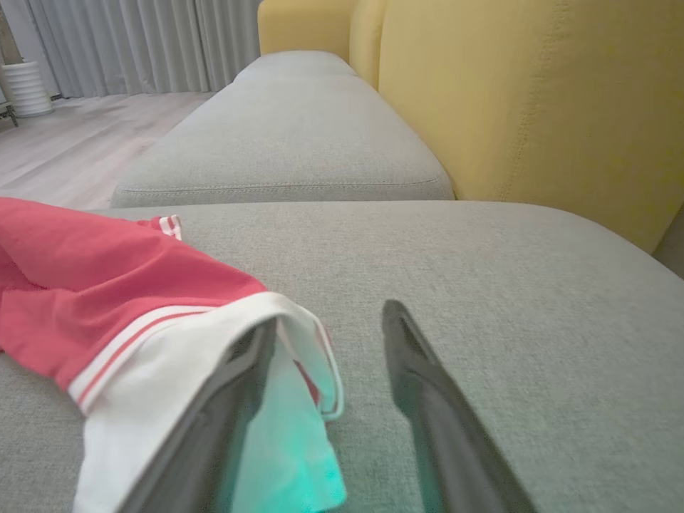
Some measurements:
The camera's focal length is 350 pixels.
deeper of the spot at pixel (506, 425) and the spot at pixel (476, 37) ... the spot at pixel (476, 37)
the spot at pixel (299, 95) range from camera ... 95 cm
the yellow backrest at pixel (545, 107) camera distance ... 46 cm
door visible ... no
